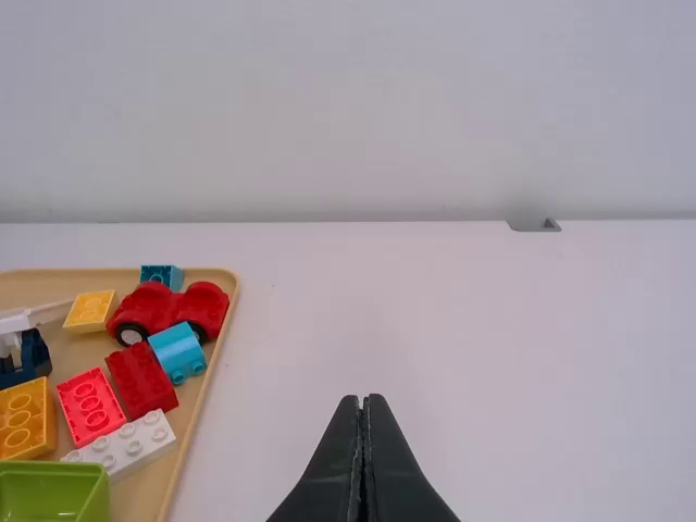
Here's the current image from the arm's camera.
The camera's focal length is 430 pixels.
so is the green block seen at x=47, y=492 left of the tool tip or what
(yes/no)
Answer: Yes.
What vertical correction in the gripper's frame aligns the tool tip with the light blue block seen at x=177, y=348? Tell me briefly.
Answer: The gripper should go 12.9 cm down.
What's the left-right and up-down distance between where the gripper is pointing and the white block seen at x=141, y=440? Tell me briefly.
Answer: Shift 14.4 cm left and 15.5 cm down.
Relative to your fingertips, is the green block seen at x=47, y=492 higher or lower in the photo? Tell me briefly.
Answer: The green block seen at x=47, y=492 is lower in the photo.
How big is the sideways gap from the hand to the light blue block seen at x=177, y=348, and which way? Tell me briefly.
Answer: Estimate: 13.9 cm left.
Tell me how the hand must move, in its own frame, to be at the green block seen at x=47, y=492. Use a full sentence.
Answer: The gripper should go 16.8 cm left, 13.7 cm down and 8.0 cm forward.
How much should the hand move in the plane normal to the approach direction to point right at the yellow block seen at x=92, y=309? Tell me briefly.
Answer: Move the gripper 23.5 cm left and 12.7 cm down.
